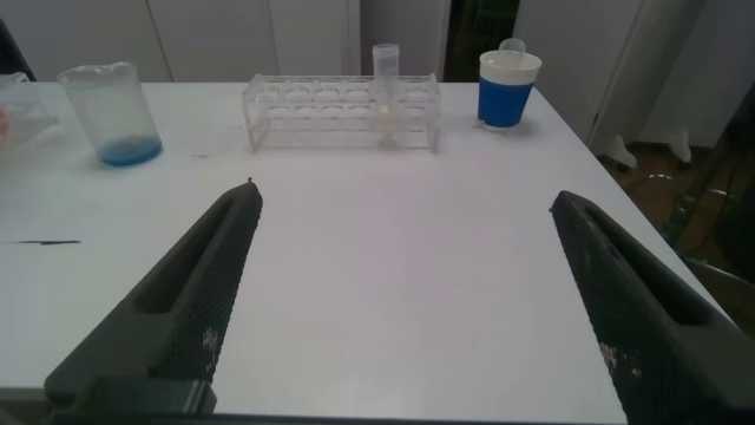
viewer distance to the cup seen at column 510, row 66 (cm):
49
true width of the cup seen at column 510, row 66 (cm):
7
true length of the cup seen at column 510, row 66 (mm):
114
